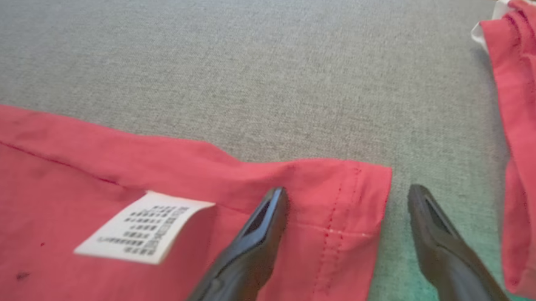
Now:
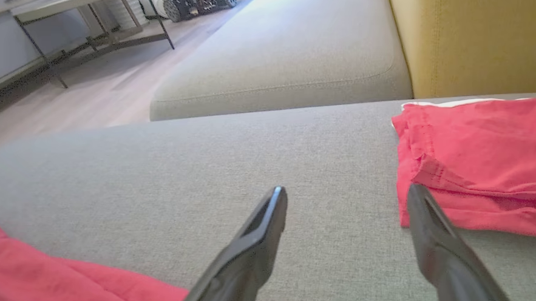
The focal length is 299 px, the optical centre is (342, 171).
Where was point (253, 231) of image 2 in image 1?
on the gripper
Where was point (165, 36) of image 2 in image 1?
out of view
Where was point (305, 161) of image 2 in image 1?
[300, 85]
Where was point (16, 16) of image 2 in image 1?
out of view
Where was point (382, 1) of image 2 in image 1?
out of view
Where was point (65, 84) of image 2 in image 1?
out of view
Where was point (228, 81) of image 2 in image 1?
out of view
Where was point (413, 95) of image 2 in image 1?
out of view
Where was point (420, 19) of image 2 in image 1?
out of view
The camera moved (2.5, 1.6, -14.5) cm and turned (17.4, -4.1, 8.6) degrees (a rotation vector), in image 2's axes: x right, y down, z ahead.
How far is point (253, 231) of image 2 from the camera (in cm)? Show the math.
In image 1: it moves with the camera, so can't triangulate
Depth ≈ 8.6 cm
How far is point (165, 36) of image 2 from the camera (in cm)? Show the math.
In image 1: out of view, so can't triangulate
Depth ≈ 204.6 cm
